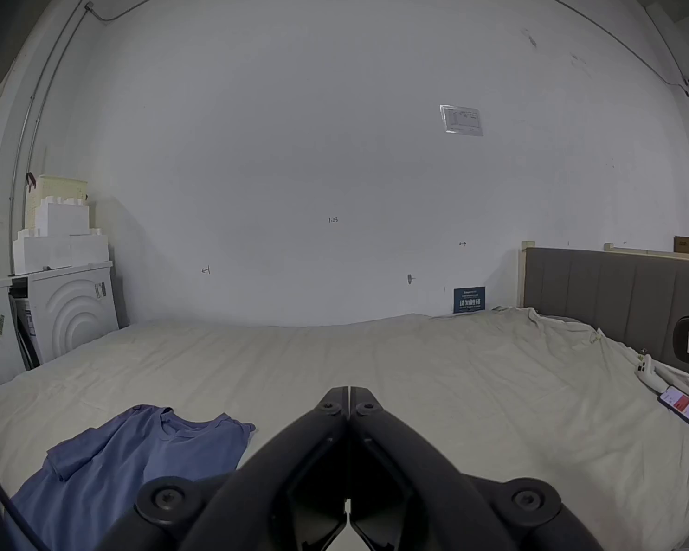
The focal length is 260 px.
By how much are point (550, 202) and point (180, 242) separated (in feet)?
6.552

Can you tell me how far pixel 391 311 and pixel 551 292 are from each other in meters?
0.726

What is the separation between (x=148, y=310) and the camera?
120.8cm

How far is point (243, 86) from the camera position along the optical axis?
1066 millimetres

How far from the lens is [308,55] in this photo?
1.044 m

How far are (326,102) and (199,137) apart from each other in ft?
2.202

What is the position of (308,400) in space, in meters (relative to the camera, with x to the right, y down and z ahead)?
(-0.081, 0.278, 0.544)

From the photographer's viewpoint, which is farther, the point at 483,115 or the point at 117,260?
the point at 117,260

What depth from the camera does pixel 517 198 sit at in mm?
1139

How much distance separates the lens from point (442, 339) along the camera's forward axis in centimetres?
84.2

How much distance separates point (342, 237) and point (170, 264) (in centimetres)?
90.7

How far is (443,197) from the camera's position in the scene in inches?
45.01

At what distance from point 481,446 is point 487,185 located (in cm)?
118.2

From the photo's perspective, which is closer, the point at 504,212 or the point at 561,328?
the point at 561,328

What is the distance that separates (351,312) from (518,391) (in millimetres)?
816

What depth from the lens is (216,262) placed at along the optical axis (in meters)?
1.179

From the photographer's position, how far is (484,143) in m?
1.107

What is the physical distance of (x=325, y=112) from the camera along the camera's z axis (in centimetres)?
109.3

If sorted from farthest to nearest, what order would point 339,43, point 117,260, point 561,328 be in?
point 117,260 → point 339,43 → point 561,328

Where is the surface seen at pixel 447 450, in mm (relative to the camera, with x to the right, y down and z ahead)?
(172, 296, 358)

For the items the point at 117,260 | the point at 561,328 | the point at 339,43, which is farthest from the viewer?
the point at 117,260

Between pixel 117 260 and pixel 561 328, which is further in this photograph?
pixel 117 260

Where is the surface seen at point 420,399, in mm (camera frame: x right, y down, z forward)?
(164, 271, 519)
